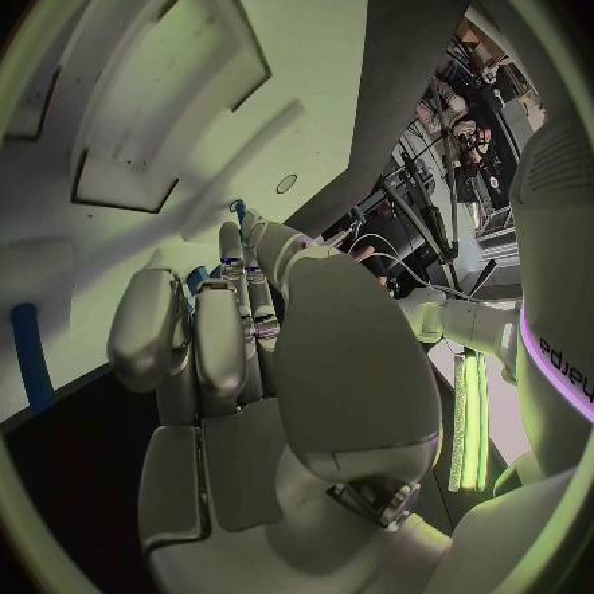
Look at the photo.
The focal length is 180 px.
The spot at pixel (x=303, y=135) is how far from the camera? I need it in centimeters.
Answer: ~11.6 centimeters.
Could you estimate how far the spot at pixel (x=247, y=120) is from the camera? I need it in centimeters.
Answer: ~7.7 centimeters.
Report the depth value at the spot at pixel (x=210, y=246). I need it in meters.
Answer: ~0.163 meters.
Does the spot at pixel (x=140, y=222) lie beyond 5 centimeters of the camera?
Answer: Yep.
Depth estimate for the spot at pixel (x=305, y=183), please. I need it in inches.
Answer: ~7.7 inches.
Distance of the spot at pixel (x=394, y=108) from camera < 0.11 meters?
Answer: Nope.
